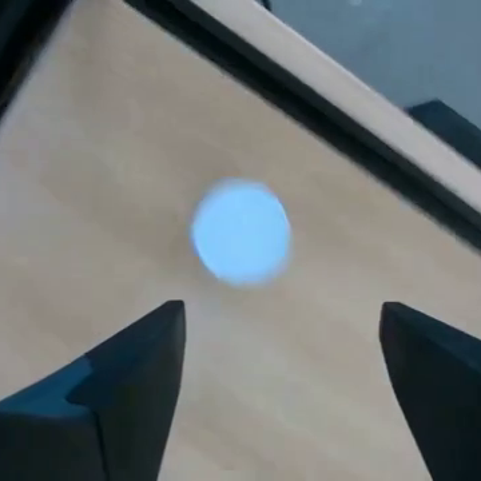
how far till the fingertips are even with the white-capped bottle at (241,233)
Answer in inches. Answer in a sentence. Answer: The forward distance from the fingertips along the approach axis to the white-capped bottle at (241,233) is 0.5 inches.
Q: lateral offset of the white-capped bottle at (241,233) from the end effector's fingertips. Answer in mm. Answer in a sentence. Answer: The side-to-side move that centers the gripper on the white-capped bottle at (241,233) is 11 millimeters left.
